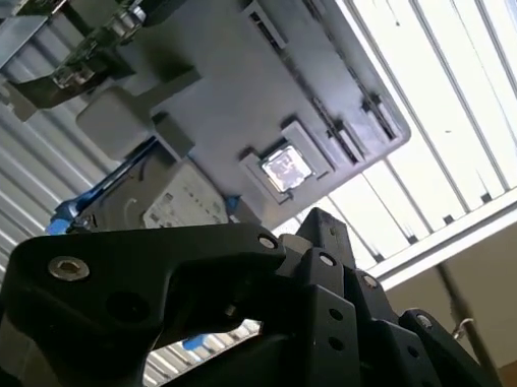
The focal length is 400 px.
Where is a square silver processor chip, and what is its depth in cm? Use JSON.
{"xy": [286, 168], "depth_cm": 35.0}
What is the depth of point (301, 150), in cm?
34.4
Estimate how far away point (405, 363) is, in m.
0.085
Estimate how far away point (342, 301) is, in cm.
9.8
